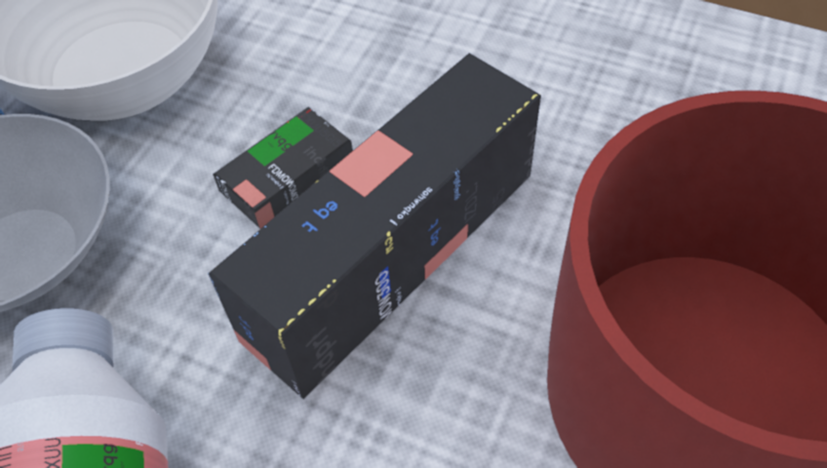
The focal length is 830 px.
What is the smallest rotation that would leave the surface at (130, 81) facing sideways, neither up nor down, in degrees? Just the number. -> 4
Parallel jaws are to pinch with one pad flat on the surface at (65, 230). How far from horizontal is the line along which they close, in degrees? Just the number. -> 89
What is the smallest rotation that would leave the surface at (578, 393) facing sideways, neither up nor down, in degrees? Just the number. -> 1
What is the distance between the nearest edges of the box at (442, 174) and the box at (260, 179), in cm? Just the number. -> 2.8
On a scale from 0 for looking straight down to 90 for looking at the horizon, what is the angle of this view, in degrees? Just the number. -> 34
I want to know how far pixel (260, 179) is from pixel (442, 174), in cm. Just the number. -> 8.5
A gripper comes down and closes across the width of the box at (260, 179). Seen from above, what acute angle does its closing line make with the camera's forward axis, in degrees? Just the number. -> 44
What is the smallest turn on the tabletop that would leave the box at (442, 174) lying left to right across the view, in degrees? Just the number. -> 48
